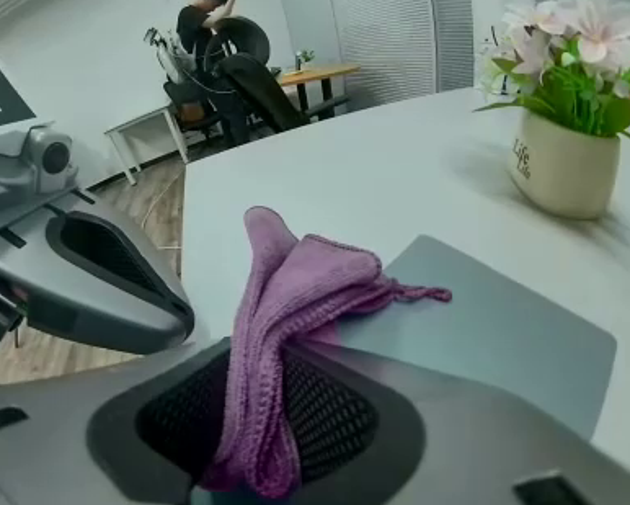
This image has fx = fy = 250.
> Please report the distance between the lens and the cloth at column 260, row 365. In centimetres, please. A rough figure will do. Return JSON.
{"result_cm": 10}
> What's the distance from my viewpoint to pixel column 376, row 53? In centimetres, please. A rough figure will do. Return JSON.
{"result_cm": 170}
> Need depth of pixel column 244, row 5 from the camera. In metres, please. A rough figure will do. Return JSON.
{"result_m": 2.14}
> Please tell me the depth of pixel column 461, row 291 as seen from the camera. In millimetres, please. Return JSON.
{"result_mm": 150}
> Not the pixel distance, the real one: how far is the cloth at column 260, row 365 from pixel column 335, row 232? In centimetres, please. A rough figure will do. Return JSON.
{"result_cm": 14}
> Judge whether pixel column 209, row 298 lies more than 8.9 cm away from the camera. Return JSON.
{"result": true}
